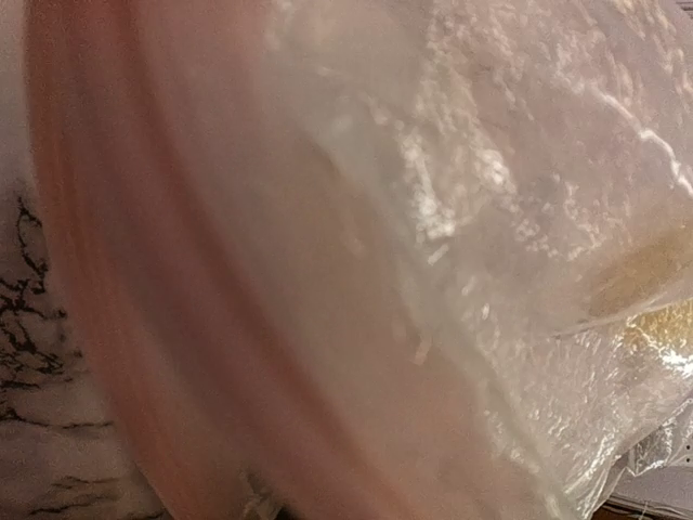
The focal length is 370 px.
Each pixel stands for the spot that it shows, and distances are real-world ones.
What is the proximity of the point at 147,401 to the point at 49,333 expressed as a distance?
2.2 centimetres

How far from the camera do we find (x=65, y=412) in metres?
0.048

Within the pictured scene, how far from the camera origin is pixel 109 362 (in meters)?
0.054

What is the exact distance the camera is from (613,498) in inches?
21.00

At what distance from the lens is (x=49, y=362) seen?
46mm

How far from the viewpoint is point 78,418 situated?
0.164 feet

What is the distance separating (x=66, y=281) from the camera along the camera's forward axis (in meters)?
0.049

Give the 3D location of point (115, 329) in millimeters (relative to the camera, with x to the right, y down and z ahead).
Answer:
(-42, 11, 54)

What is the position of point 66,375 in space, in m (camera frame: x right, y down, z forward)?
(-0.050, 0.019, 0.049)

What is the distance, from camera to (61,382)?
48mm

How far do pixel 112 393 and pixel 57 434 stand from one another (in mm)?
14

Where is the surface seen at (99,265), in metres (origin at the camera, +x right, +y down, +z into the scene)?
(-0.042, 0.000, 0.051)

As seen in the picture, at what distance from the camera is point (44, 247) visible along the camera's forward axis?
4.6 cm

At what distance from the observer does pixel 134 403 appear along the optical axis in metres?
0.057
